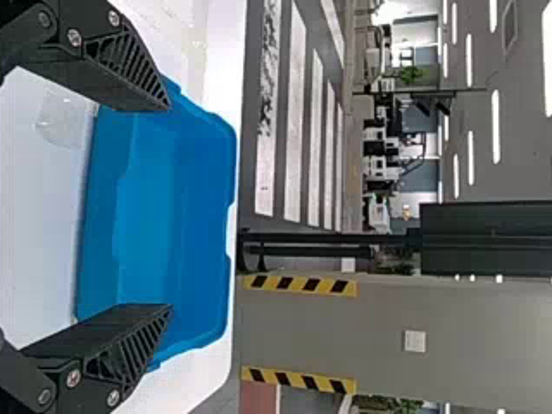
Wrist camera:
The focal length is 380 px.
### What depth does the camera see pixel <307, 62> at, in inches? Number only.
170.7

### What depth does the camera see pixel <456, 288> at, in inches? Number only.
87.7

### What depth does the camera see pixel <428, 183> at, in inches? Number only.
292.0

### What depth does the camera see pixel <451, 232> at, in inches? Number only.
63.8

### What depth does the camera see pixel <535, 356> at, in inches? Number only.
80.7

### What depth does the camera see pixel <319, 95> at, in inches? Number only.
195.6

